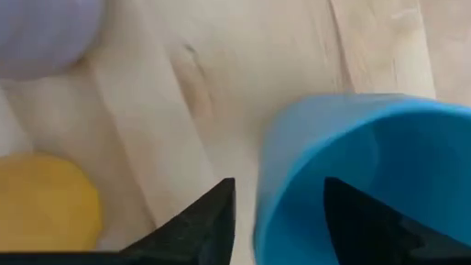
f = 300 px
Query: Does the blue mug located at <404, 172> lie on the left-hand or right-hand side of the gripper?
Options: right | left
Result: right
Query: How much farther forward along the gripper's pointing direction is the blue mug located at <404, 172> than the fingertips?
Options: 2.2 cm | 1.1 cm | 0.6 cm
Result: 2.2 cm
